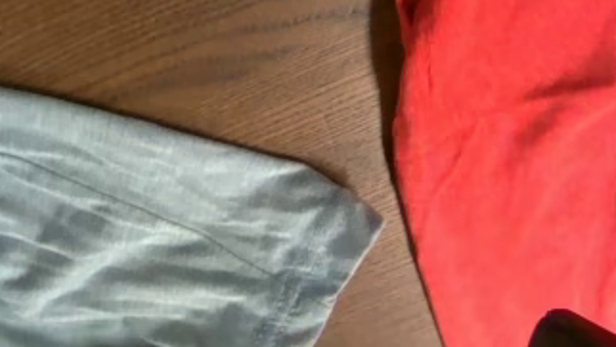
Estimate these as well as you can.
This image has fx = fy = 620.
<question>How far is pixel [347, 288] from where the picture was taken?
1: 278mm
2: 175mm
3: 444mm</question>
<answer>1</answer>
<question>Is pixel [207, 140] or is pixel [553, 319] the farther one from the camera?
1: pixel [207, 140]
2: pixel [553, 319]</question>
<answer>1</answer>
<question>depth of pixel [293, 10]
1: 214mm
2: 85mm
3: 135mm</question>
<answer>1</answer>
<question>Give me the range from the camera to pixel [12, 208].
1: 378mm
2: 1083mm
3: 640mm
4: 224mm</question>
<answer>4</answer>
